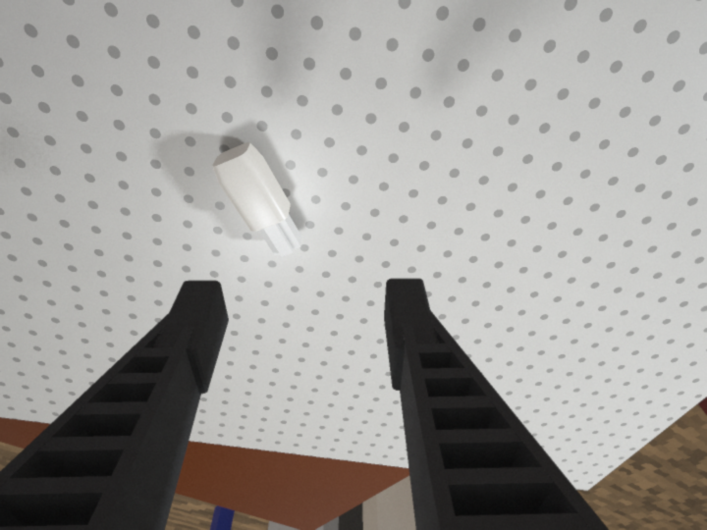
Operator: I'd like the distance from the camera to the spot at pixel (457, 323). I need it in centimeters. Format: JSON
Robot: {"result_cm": 21.5}
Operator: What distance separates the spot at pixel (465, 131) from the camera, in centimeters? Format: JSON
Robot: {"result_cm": 15.4}
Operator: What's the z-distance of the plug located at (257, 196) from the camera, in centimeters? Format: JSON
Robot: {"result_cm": 15.5}
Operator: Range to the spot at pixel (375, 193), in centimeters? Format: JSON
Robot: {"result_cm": 17.0}
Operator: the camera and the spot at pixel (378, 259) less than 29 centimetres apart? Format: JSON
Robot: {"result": true}
